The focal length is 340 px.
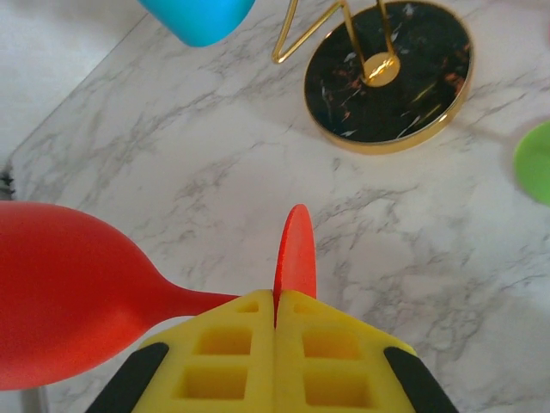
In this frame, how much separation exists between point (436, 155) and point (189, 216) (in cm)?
26.9

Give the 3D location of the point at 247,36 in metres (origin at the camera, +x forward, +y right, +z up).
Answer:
(0.432, -0.035, 0.217)

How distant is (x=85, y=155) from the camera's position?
52.2cm

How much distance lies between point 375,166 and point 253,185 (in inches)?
5.11

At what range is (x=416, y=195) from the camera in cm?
29.1

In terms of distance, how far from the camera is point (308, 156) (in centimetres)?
34.8

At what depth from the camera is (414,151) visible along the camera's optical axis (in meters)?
0.30

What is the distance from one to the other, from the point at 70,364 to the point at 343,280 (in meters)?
0.23

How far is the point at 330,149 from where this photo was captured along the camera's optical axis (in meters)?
0.34

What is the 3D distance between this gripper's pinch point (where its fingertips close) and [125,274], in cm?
6.6

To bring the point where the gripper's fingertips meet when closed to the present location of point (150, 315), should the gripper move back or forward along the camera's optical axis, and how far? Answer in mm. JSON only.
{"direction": "forward", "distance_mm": 32}

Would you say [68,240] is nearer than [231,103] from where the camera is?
Yes

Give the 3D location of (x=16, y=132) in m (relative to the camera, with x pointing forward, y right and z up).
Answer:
(0.601, -0.465, 0.130)

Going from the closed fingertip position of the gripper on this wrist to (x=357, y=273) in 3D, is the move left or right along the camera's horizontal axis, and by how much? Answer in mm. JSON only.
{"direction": "right", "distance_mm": 73}

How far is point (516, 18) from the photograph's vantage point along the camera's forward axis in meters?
0.29

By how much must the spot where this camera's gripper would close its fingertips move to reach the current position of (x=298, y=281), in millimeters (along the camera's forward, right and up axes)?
(31, 8, 1)

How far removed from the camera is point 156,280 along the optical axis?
0.13m

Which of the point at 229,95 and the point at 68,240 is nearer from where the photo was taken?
the point at 68,240

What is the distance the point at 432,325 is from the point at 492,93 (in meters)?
0.20

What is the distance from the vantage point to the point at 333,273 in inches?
12.05

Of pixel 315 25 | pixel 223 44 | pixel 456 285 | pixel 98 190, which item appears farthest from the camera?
pixel 98 190

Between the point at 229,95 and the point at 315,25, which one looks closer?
the point at 315,25

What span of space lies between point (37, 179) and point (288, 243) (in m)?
0.61

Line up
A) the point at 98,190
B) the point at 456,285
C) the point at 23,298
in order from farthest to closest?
the point at 98,190 > the point at 456,285 > the point at 23,298

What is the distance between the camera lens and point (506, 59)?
287 mm

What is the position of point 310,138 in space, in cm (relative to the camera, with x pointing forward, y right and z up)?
(35.3, 3.9, 7.0)
